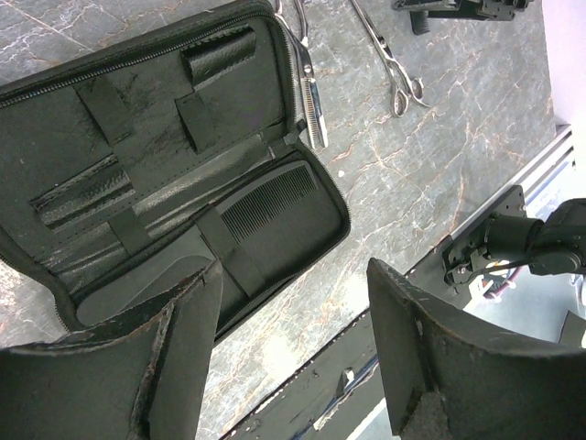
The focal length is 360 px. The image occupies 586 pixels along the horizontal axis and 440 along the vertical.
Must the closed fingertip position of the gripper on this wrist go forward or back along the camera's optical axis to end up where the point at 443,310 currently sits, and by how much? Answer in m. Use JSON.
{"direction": "back", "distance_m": 0.059}

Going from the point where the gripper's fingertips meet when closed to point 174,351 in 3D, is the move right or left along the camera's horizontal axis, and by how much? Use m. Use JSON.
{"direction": "left", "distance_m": 0.030}

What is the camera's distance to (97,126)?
0.208 meters

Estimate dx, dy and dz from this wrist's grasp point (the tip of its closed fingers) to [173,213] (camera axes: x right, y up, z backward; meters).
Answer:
(-0.089, 0.025, -0.111)

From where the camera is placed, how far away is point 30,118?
0.186 m

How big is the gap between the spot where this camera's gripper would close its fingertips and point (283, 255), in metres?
0.156

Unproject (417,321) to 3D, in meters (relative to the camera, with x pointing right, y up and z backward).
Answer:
(0.029, -0.024, -0.086)

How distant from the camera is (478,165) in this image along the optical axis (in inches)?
19.26

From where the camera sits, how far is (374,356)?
0.410 meters

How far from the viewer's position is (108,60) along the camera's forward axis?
0.641ft

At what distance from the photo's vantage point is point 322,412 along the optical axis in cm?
37.4

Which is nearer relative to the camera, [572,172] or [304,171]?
[304,171]

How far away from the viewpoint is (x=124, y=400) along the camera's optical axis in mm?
66

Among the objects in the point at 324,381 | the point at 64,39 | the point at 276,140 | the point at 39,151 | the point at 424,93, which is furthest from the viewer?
the point at 424,93

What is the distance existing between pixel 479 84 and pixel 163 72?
41.8 cm

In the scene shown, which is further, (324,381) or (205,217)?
(324,381)

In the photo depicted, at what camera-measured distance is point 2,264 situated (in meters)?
0.216

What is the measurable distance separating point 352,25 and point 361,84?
0.182 feet

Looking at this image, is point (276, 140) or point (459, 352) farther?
point (276, 140)

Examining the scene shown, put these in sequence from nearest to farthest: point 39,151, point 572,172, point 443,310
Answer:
point 443,310 < point 39,151 < point 572,172

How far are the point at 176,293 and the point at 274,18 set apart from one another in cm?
21.9

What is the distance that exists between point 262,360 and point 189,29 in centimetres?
27.1

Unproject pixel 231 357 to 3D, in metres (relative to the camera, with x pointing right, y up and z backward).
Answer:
(-0.058, -0.118, -0.311)

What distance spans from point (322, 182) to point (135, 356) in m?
0.262

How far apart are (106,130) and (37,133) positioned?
0.113ft

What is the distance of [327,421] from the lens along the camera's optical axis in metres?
0.377

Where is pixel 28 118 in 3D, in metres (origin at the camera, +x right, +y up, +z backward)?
(-0.141, 0.054, -0.185)
